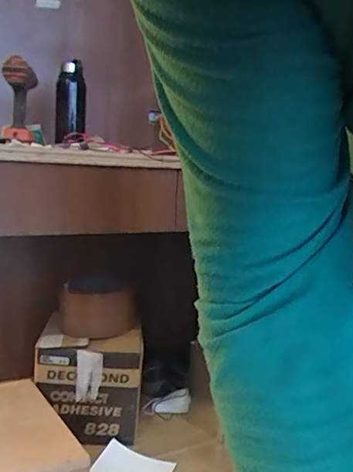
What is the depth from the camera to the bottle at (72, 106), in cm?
126.9
